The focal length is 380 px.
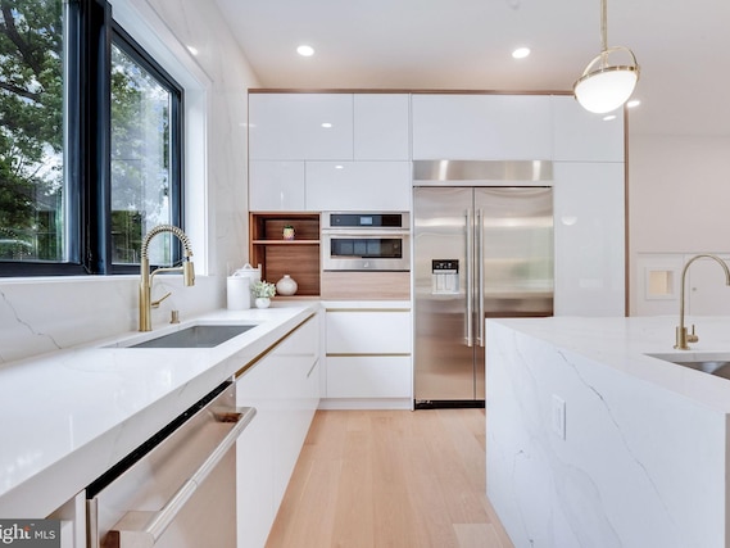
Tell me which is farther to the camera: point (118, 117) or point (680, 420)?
point (118, 117)

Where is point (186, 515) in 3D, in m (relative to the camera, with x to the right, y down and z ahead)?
(-0.36, 0.49, 0.80)

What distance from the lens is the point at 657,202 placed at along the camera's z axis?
4710mm

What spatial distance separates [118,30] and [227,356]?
1.67m

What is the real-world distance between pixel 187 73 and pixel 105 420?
7.17 ft

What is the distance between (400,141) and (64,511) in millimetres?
2956

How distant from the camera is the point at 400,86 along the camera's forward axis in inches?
140

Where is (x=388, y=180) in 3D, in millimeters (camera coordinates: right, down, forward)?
(189, -748, 3055)

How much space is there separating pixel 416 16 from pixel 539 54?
3.57ft

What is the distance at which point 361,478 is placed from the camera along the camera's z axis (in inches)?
79.9

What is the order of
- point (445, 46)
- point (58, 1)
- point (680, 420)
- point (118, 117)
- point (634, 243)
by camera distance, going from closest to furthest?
point (680, 420) → point (58, 1) → point (118, 117) → point (445, 46) → point (634, 243)

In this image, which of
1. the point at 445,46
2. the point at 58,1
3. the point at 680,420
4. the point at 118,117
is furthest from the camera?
the point at 445,46

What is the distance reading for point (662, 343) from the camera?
116 cm

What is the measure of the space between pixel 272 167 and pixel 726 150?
5.70 m

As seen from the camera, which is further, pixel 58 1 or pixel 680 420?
pixel 58 1

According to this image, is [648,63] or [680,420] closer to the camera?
[680,420]

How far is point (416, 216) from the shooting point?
3004mm

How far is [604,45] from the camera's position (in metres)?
1.72

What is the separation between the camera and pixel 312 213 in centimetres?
314

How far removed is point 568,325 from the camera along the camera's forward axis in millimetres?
1566

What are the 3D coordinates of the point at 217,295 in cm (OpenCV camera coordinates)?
(-94, 14, 250)

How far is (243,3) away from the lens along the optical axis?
8.06ft

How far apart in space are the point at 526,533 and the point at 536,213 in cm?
230
